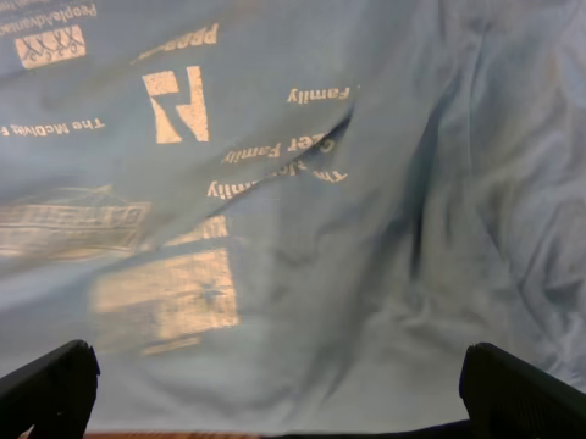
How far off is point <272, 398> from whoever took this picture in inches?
11
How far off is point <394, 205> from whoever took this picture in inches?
9
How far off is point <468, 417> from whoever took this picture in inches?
10
